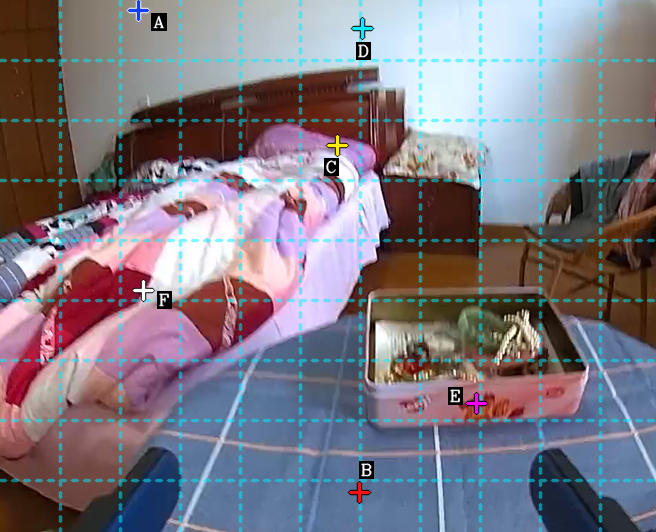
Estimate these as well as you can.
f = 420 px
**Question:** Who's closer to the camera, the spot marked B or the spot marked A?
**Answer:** The spot marked B

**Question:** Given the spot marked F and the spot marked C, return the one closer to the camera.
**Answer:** The spot marked F

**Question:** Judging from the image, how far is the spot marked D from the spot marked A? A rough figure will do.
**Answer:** 1.7 metres

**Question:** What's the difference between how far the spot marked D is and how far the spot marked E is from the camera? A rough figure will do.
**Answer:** 1.9 metres

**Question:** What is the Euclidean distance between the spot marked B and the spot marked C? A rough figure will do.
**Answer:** 2.0 metres

